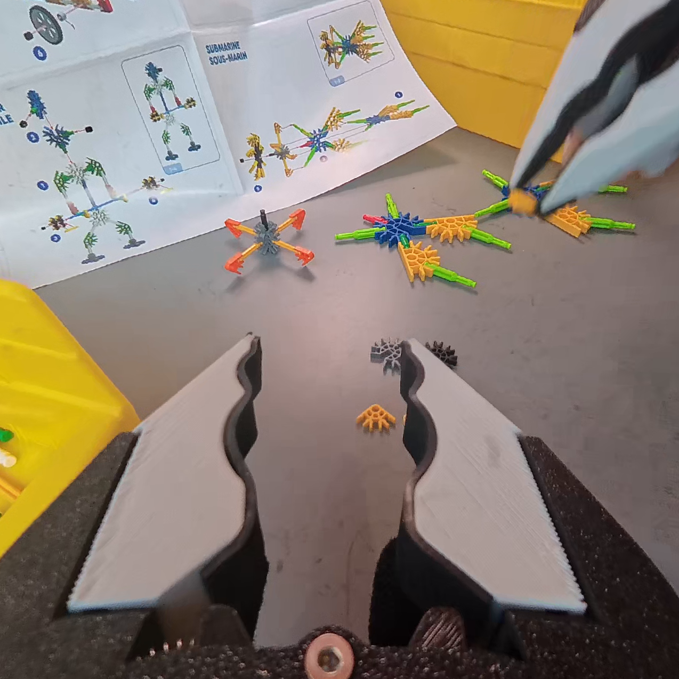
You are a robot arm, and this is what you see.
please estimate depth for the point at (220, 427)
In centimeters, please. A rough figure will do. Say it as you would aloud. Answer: Nine centimetres.
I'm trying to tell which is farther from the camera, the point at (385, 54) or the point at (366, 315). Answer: The point at (385, 54).
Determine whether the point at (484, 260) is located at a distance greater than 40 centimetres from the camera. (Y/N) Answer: N.
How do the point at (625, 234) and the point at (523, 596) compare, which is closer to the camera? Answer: The point at (523, 596).
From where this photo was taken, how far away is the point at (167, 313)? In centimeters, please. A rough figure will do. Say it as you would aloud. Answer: Twenty-eight centimetres.
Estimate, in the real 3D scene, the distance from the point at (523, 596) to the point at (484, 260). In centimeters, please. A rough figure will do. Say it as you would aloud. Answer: Twenty-seven centimetres.
